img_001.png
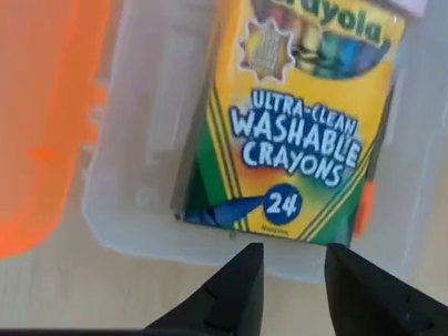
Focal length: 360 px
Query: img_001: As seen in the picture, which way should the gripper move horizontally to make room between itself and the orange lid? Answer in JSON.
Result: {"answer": "right"}
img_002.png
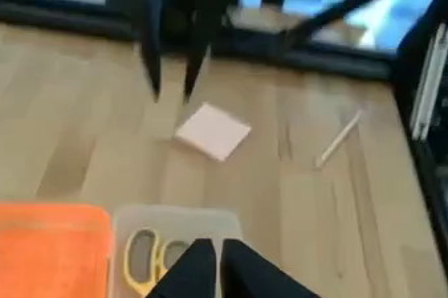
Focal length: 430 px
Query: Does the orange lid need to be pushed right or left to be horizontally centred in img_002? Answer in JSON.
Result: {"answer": "right"}
